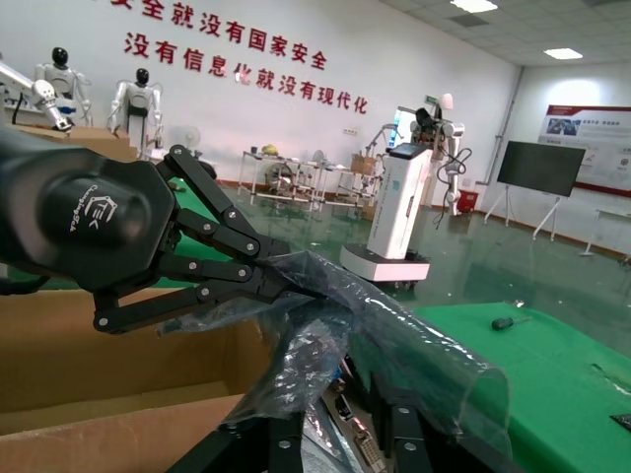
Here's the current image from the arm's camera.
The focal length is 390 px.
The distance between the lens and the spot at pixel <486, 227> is 7.01 m.
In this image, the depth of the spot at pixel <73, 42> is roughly 4.44 m.
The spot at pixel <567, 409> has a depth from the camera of 0.74 m.
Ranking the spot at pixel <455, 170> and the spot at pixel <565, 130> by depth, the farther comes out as the spot at pixel <565, 130>.
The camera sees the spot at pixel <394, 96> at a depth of 6.45 m.
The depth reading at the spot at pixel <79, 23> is 4.41 m.
